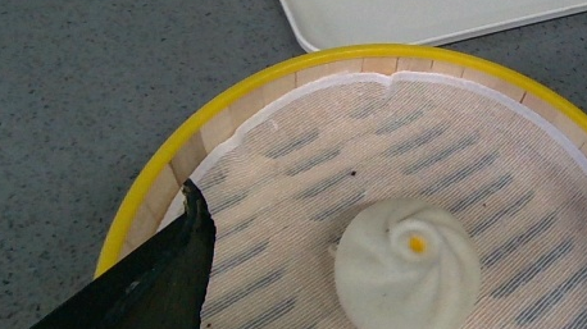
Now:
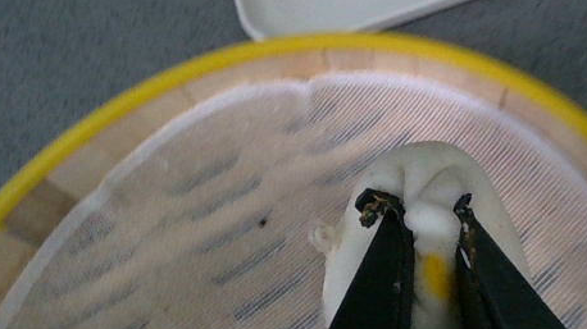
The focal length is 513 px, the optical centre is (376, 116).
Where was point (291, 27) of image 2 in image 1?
[332, 44]
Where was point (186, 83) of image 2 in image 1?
[302, 69]
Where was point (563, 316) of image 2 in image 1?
[558, 247]
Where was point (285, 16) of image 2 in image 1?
[326, 35]
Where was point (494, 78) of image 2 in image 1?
[519, 84]
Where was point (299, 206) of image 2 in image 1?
[373, 167]
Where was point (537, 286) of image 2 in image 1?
[543, 224]
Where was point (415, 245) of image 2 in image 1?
moved
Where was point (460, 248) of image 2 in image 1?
on the gripper
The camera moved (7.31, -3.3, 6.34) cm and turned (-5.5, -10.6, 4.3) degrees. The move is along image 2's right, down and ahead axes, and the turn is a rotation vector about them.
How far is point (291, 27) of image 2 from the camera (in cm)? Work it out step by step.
In image 1: (332, 44)
Lens distortion: small
With the camera's turn undone = (332, 44) rotated by (5.5, 10.6, -4.3) degrees = (420, -7)
Parallax in x = 420 − 291 = 129 px
Pixels from centre = 420 − 376 = 44 px
Depth = (focal length × move right − pixels from centre × move ahead) ÷ parallax = (513 × 7.31 − 44 × 6.34) ÷ 129 = (3750.03 − 278.96) ÷ 129 = 3471.07 ÷ 129 = 26.9 cm
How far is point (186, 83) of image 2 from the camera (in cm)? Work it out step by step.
In image 1: (302, 69)
Lens distortion: small
With the camera's turn undone = (302, 69) rotated by (5.5, 10.6, -4.3) degrees = (392, 22)
Parallax in x = 392 − 186 = 206 px
Pixels from centre = 392 − 376 = 16 px
Depth = (focal length × move right − pixels from centre × move ahead) ÷ parallax = (513 × 7.31 − 16 × 6.34) ÷ 206 = (3750.03 − 101.44) ÷ 206 = 3648.59 ÷ 206 = 17.7 cm
